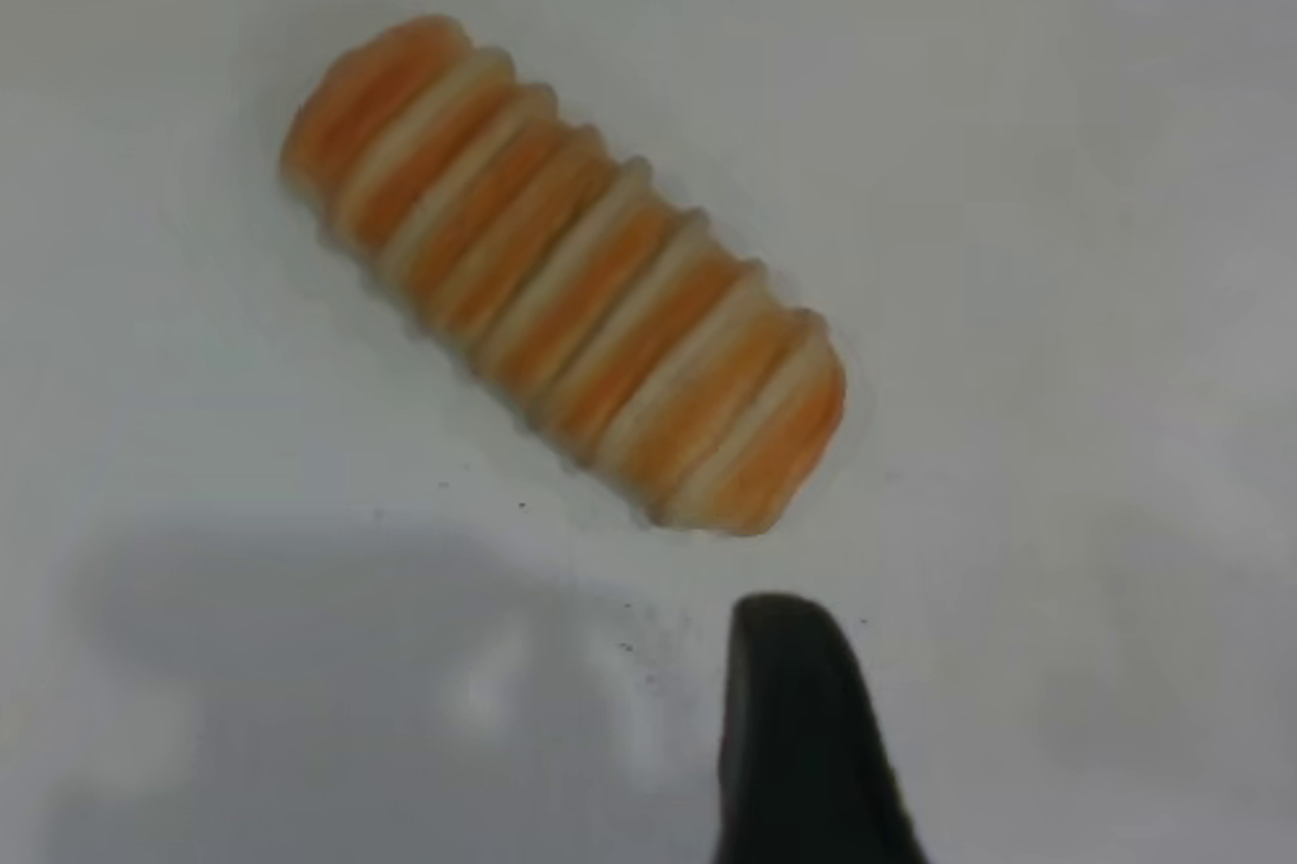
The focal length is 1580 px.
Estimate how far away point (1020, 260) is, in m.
0.389
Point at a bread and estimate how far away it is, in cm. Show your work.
Location: (642, 346)
Edges: (331, 71), (803, 481)
Span in pixels = √((803 - 331)² + (481 - 71)²) = 625 px
Physical span ≈ 13.2 cm
Distance from the camera = focal length × physical span / span in pixels = 1580 × 13.2 / 625 = 33.4 cm
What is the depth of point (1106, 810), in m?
0.358
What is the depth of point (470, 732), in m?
0.347
